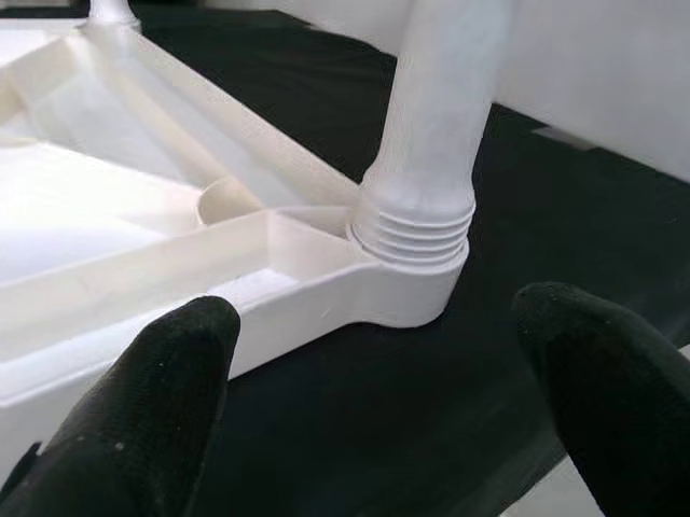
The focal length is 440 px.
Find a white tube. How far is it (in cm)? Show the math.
Location: (413, 214)
Edge pixels: (387, 119), (480, 138)
Size in the image = sqrt((480 - 387)^2 + (138 - 119)^2) = 95 px
Physical size: about 3.7 cm
Depth = focal length * physical size / size in the image = 440 * 3.7 / 95 = 17.1 cm
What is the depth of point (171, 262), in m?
0.175
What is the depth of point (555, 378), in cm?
8.4
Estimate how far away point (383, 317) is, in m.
0.197
